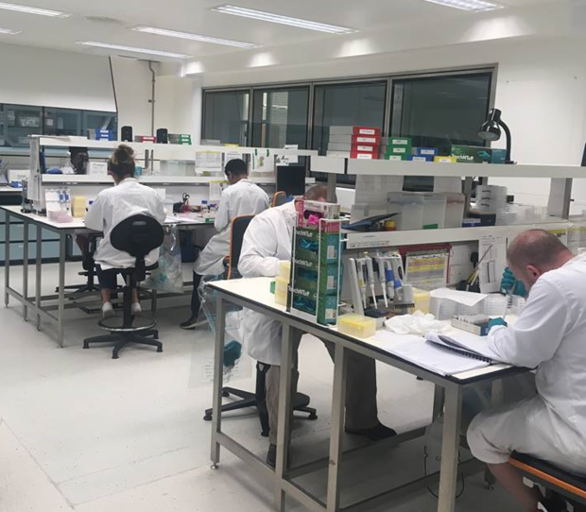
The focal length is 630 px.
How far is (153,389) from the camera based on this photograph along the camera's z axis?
3348 millimetres

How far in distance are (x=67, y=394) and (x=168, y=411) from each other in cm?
56

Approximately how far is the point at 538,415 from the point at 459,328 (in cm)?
43

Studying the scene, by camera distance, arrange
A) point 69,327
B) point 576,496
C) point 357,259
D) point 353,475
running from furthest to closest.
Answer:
point 69,327 → point 353,475 → point 357,259 → point 576,496

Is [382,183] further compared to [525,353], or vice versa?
[382,183]

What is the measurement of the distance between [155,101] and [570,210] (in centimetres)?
676

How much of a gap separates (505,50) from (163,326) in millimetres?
3420

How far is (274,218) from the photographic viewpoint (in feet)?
9.51

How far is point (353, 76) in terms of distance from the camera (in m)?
6.41

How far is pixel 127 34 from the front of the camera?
6457 mm

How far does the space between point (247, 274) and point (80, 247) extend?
2.35 m

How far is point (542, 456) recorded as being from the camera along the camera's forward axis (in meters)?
1.79

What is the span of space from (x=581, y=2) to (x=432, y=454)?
10.7 feet

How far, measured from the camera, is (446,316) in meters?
2.32

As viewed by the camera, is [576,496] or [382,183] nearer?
[576,496]

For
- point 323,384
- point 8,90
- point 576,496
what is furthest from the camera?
point 8,90

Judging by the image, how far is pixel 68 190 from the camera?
4.63 metres

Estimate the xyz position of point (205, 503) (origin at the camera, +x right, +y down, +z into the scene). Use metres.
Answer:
(-0.32, 0.91, 2.32)

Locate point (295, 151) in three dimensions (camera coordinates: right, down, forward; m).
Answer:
(0.02, -0.96, 5.78)

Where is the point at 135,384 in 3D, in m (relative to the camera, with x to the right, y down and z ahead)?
(-0.85, 0.70, 3.40)

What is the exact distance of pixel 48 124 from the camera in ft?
24.9

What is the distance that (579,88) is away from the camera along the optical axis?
452 cm

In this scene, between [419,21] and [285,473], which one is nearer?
[285,473]
